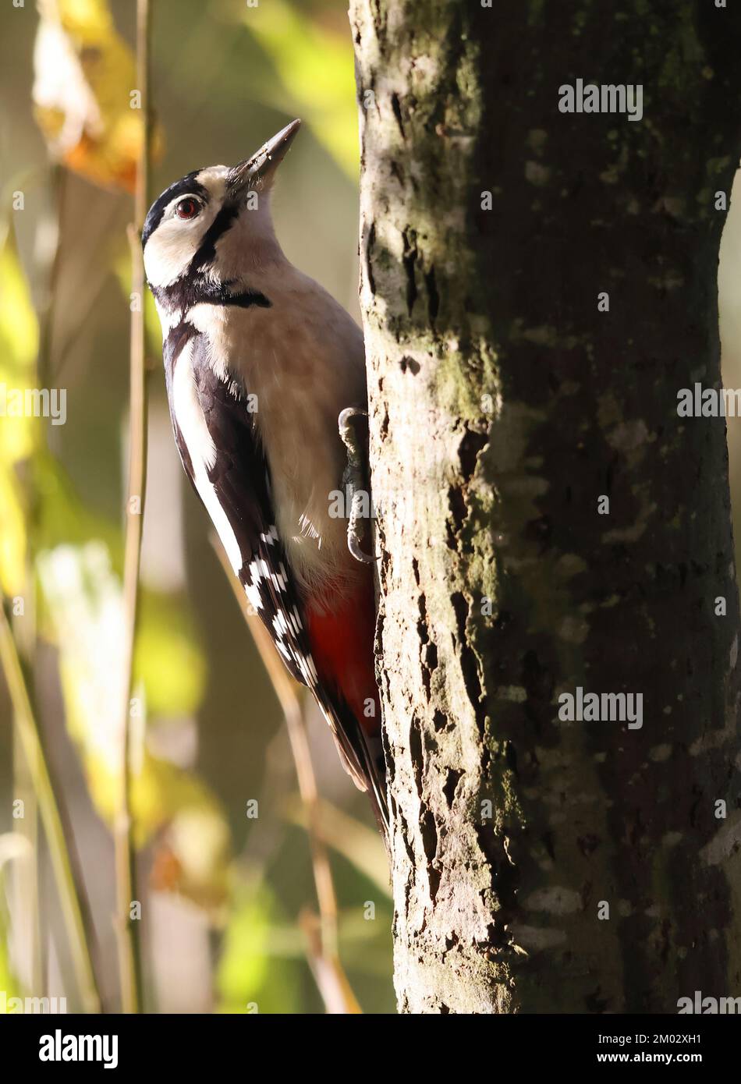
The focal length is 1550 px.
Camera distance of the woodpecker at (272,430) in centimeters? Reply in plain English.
Depth: 43.1 cm.

